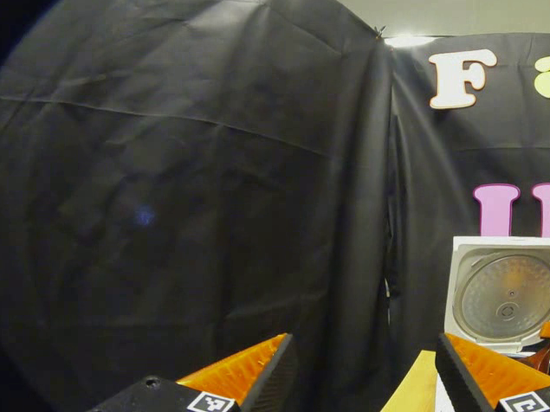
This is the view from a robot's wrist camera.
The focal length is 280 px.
[request] Between the spot at (472, 289) and the spot at (454, 78), which is at greater depth?
[reply] The spot at (454, 78)
[request] How much farther into the scene does the spot at (357, 7) lie than the spot at (177, 253) in m?
[reply] 0.851 metres
[request] How far does the spot at (357, 7) sit from the spot at (371, 201) in m?
[reply] 1.484 metres
[request] What's the depth of the spot at (280, 176) in this frame in m?
[reply] 0.557 metres
[request] Give me the depth of the spot at (390, 127). Use m.
[reply] 0.878 metres
[request] I'm wondering how far the spot at (280, 176) is from the spot at (454, 78). Use m.
[reply] 0.800 metres
[request] i need the depth for the spot at (371, 201)
Use m.
[reply] 0.785 metres
